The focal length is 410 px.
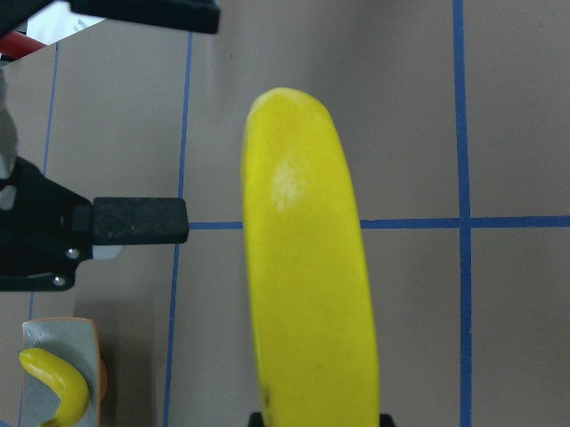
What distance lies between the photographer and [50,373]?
644 mm

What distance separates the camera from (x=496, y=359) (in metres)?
0.378

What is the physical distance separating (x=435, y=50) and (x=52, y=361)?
712mm

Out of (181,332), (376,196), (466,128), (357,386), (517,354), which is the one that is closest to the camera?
(357,386)

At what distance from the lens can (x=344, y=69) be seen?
497mm

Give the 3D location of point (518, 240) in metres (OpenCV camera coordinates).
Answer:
(0.216, 0.027, 0.380)

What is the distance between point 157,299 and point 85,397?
0.597 ft

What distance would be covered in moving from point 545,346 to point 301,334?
1.119ft

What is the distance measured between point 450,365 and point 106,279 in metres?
0.554

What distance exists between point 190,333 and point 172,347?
0.138ft

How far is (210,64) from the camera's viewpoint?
620mm

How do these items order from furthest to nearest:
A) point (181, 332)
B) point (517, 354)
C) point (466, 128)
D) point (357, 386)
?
point (181, 332) → point (466, 128) → point (517, 354) → point (357, 386)

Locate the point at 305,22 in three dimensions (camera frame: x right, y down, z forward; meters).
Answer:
(0.027, -0.247, 0.534)

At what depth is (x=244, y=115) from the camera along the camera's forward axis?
0.573m

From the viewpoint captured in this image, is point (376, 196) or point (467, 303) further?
point (376, 196)

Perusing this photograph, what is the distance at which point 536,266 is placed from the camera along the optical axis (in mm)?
370

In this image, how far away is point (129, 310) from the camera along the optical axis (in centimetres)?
65.8

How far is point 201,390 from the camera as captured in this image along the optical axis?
561 mm

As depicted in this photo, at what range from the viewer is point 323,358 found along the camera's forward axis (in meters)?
0.115

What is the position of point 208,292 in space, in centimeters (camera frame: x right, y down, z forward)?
(-10.7, 11.2, 57.3)

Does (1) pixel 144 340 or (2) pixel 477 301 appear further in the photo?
(1) pixel 144 340

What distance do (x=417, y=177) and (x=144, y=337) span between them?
18.39 inches

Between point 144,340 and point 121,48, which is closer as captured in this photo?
point 144,340
